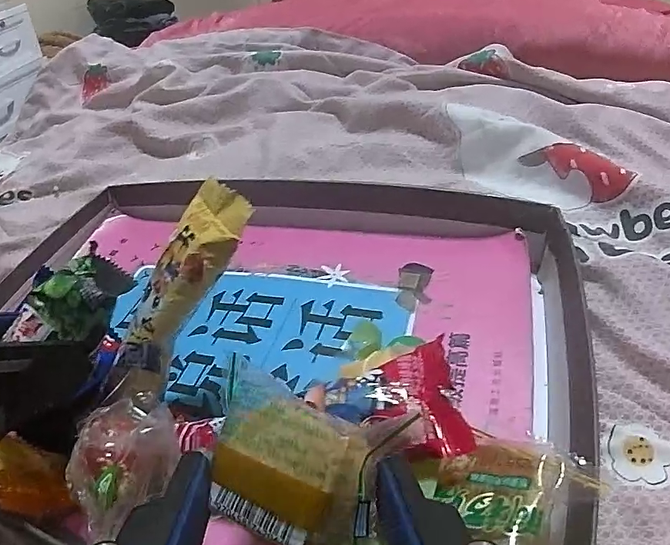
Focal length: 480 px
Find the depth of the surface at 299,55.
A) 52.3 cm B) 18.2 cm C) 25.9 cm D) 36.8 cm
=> A) 52.3 cm
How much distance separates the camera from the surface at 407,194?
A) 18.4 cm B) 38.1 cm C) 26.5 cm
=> C) 26.5 cm
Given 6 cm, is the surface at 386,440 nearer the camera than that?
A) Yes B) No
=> B) No
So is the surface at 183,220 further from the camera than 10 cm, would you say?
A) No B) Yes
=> B) Yes
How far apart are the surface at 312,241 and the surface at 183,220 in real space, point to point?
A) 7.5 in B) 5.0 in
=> B) 5.0 in
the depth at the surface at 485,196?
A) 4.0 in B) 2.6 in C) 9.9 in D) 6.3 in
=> C) 9.9 in
